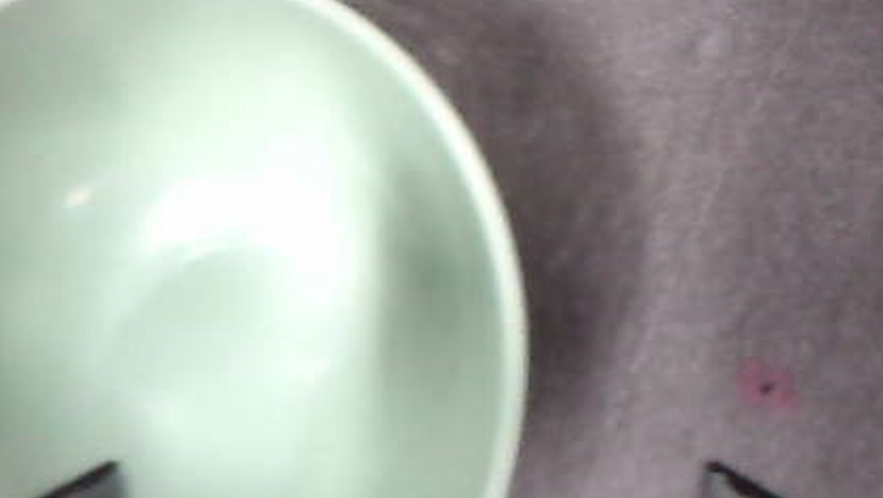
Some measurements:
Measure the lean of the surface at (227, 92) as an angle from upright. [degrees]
30
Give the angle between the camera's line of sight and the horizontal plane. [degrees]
75
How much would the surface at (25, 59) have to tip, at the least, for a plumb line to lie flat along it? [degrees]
19
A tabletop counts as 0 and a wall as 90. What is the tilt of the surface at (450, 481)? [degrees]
62
